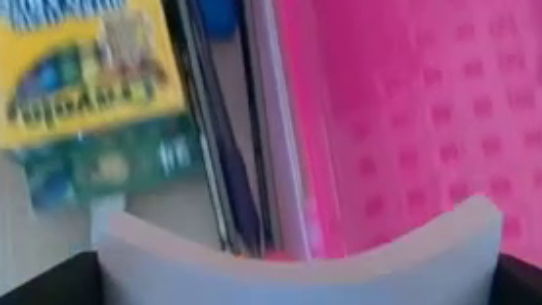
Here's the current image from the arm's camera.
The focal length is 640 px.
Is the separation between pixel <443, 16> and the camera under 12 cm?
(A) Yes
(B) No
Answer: (B) No
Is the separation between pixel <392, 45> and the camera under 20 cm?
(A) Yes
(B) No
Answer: (B) No
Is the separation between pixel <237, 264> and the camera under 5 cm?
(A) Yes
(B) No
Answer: (B) No
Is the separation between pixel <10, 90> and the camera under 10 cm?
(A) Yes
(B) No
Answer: (B) No
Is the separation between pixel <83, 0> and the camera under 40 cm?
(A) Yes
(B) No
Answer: (A) Yes
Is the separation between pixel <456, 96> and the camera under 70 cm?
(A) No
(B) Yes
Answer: (B) Yes
